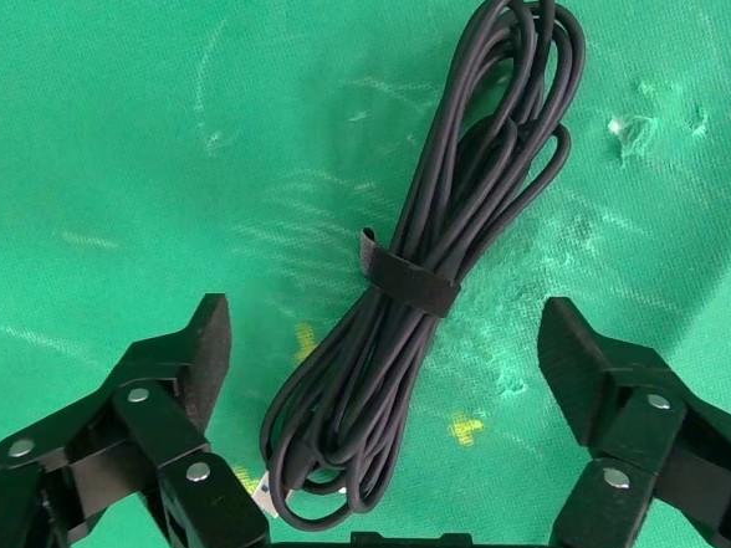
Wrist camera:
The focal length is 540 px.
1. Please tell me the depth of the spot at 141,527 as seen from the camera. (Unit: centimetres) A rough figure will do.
24
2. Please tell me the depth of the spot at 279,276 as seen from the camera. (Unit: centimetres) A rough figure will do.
22
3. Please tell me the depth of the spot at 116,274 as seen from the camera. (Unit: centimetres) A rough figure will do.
22
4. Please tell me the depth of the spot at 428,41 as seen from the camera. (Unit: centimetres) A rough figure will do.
21
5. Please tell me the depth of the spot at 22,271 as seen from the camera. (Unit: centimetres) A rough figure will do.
22
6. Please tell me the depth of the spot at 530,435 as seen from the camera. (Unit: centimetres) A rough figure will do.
23
